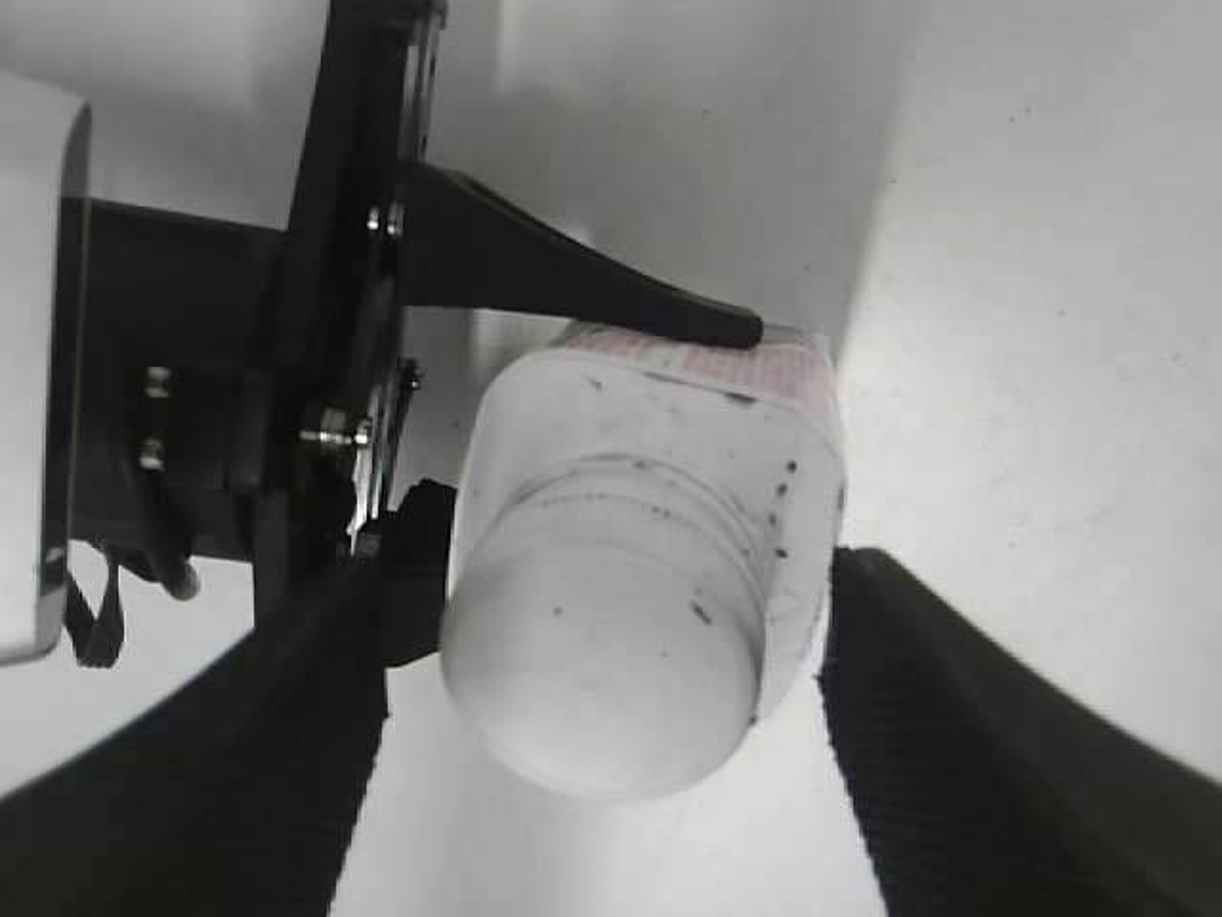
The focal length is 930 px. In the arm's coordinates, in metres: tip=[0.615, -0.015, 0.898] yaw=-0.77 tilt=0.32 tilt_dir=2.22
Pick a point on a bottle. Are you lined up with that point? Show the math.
Bottle: pixel (652, 491)
Spot straight below the gripper: (606, 620)
Offset right in the image ≈ 0.006 m
Offset up in the image ≈ 0.018 m
Image right, in the arm's axes = (cos(yaw), sin(yaw)) = (cos(-0.77), sin(-0.77)) = (0.718, -0.696)
Image up, in the arm's axes = (-sin(yaw), cos(yaw)) = (0.696, 0.718)
Move = offset right × image right + offset up × image up = 0.006 × (0.718, -0.696) + 0.018 × (0.696, 0.718) = (0.017, 0.009) m
Target = tip + move = (0.615, -0.015) + (0.017, 0.009) = (0.632, -0.006) m
Distance to move = √(0.017² + 0.009²) = 0.019 m
Lined up (within 0.02 m)? 0.019 < 0.02, so yes
